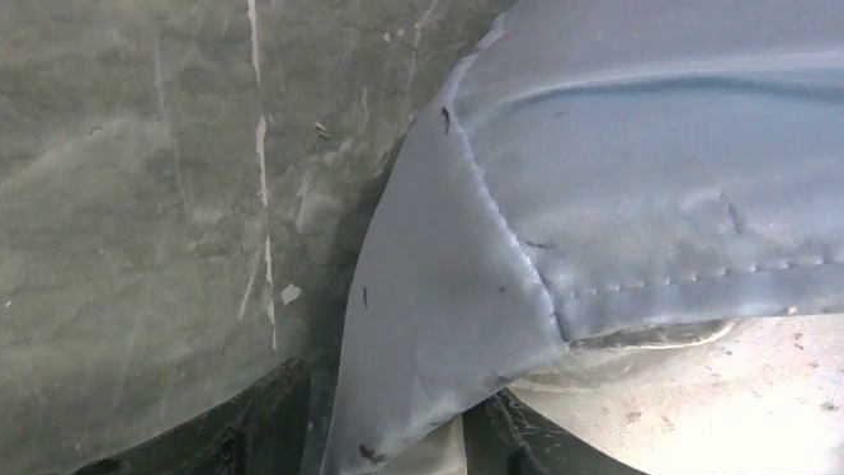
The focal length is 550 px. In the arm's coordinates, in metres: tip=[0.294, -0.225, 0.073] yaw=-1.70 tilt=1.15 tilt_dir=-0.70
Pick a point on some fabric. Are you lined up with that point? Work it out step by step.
Fabric: pixel (670, 161)
Going straight down, the gripper lands at: (242, 354)
Error right in the image ≈ -0.006 m, ignoring height (the point only appears right of the landing spot because of the viewpoint)
Error up in the image ≈ 0.046 m
Image right, in the arm's axes = (cos(yaw), sin(yaw)) = (cos(-1.70), sin(-1.70)) = (-0.129, -0.992)
Image up, in the arm's axes = (-sin(yaw), cos(yaw)) = (0.992, -0.129)
Move = error right × image right + error up × image up = -0.006 × (-0.129, -0.992) + 0.046 × (0.992, -0.129) = (0.046, 0.000) m
Goal = tip + move = (0.294, -0.225) + (0.046, 0.000) = (0.340, -0.225) m
Length of the move = √(0.046² + 0.000²) = 0.046 m
Lined up (within 0.02 m)? 0.046 ≥ 0.02, so no
